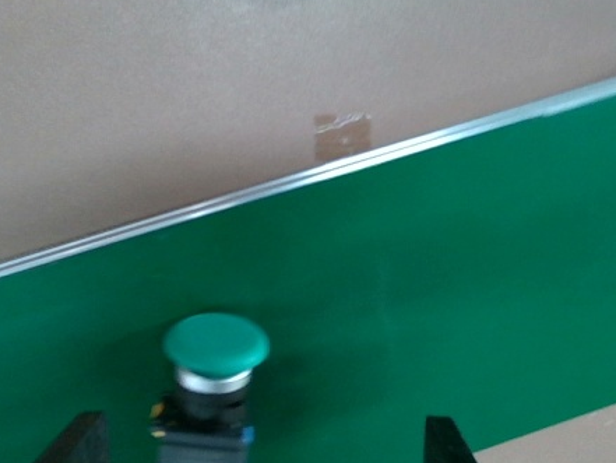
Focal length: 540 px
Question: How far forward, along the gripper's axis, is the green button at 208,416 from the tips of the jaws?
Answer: Approximately 1.8 inches

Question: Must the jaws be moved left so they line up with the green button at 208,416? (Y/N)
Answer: Y

